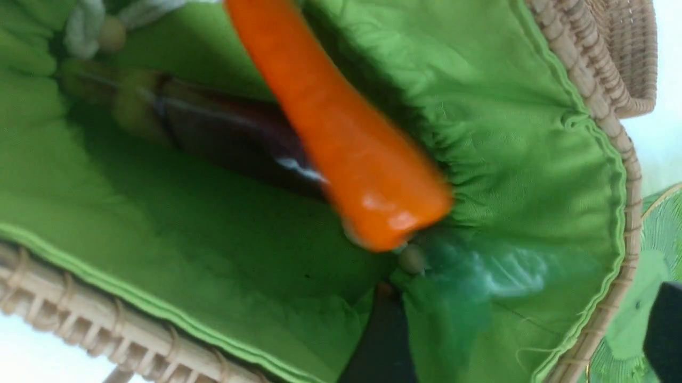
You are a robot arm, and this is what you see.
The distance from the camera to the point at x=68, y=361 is twenty-two centimetres.
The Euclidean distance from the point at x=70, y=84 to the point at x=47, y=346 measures twelve centimetres.
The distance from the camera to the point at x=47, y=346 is twenty-two centimetres.
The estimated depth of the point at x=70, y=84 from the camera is seventeen centimetres.
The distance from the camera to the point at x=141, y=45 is twenty centimetres.
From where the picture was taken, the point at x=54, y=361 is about twenty-two centimetres away.
